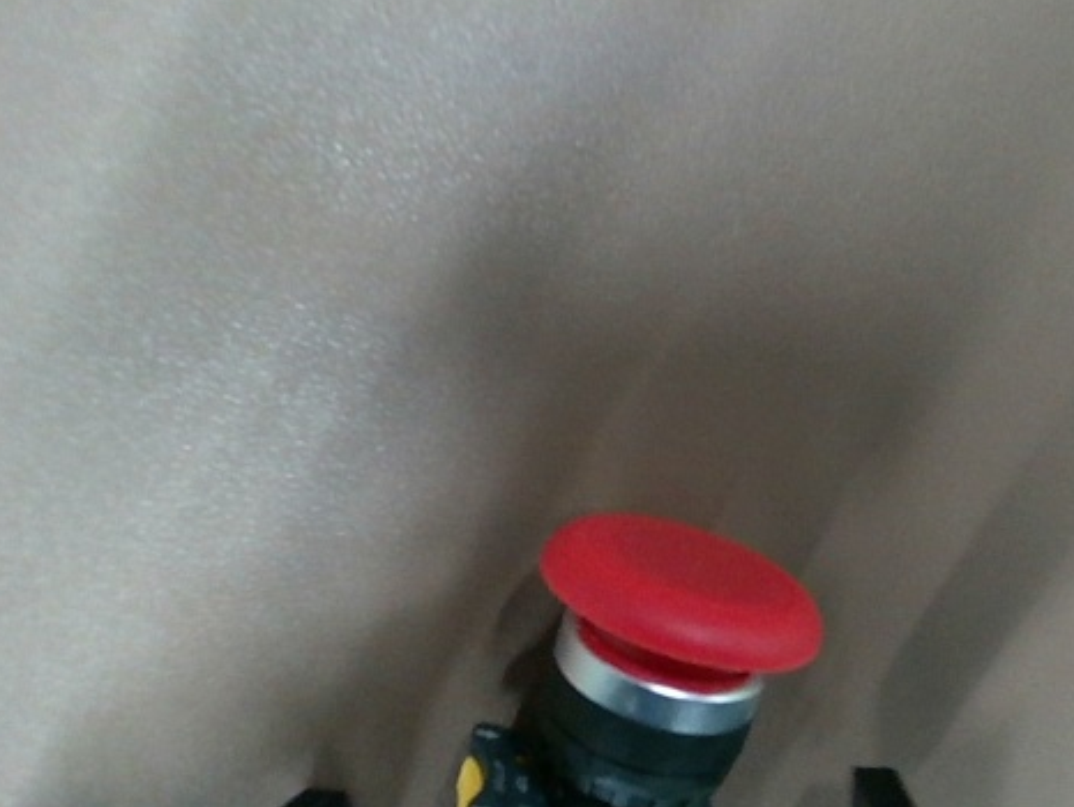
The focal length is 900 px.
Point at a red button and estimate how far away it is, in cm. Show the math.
Location: (667, 586)
Edge pixels: (547, 548), (818, 638)
Size in the image = √((818 − 547)² + (638 − 548)²) = 286 px
Real size ≈ 3.8 cm
Distance from the camera = focal length × real size / size in the image = 900 × 3.8 / 286 = 12.0 cm
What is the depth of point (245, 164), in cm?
12.1
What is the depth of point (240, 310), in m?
0.124
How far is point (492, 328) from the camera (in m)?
0.131
